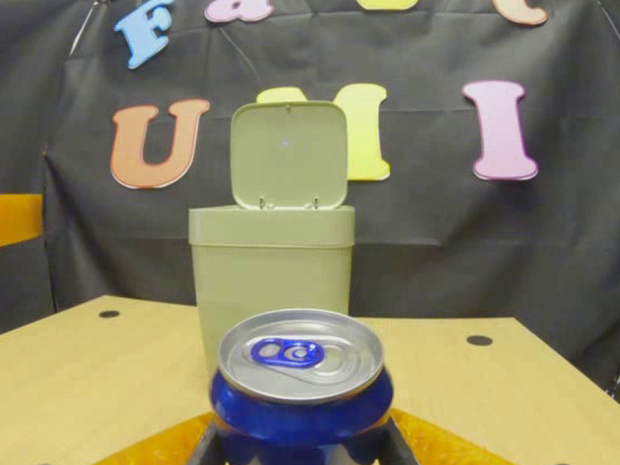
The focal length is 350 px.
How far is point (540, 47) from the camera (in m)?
0.623
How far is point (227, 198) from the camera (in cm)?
90.6
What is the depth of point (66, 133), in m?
0.893
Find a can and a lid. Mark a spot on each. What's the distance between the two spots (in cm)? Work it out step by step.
Can: pixel (300, 387), depth ≈ 9.8 cm
Lid: pixel (285, 133), depth ≈ 53.4 cm
Offset in the image plane ≈ 27.4 cm
Depth offset = 53.4 - 9.8 = 43.6 cm
Distance = sqrt(offset in the image plane^2 + depth offset^2) = sqrt(27.4^2 + 43.6^2) = 51.5 cm
